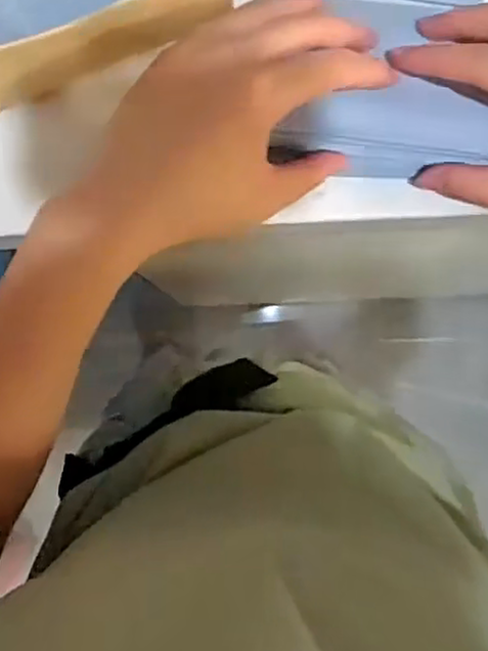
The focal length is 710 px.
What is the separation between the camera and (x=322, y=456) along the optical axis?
1.408ft

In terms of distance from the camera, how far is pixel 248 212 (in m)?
0.291

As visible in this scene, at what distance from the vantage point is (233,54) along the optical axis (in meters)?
0.268

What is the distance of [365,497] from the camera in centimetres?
38.6

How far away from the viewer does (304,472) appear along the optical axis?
0.418 metres

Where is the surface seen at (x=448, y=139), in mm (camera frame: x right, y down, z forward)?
(91, -85, 315)

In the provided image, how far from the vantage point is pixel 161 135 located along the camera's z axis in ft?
0.848

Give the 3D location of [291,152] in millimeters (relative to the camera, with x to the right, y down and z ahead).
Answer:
(22, -82, 324)

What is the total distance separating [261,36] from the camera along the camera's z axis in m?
0.279

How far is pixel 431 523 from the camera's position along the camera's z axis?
348 millimetres

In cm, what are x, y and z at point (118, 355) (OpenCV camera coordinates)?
(-24.6, 5.2, 138.0)

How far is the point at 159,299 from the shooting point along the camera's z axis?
4.551 feet
